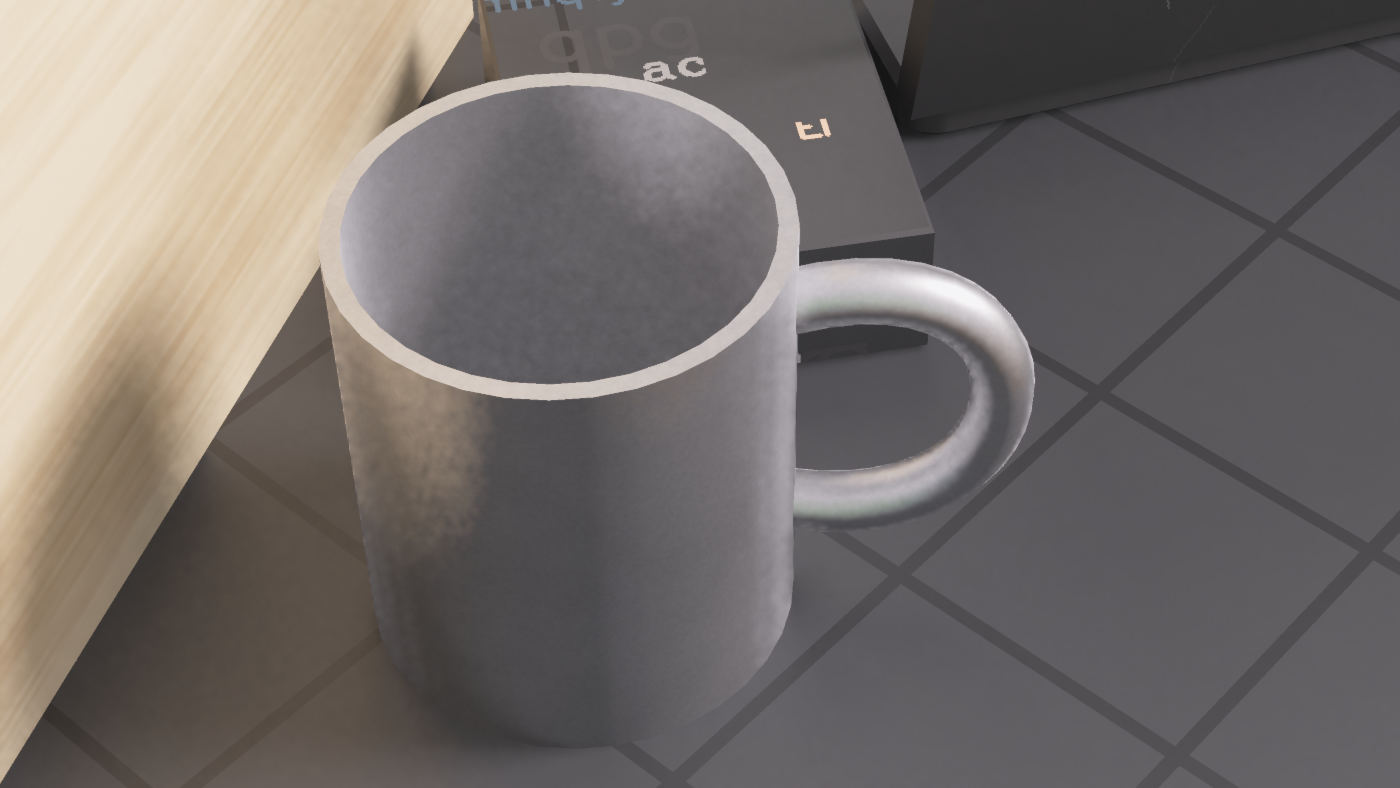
What is the distance between the camera and the mug at <623, 486>?
About 388 millimetres.
Say how far the surface at <211, 111> is from the mug at <623, 486>.
About 109 millimetres.
How much more distant from the viewpoint is the surface at <1140, 349> than the surface at <557, 392>?
About 116 millimetres.
Is it more than 200 millimetres from the camera to the surface at <929, 342>? (yes/no)
Yes.
What's the depth of the surface at <211, 111> in this frame?
About 448 millimetres.
What's the straight distance from the surface at <435, 367> over to the surface at <1176, 305>?
About 172 millimetres.
Q: distance between the surface at <1226, 728> and the surface at <557, 392>?
About 129 millimetres.
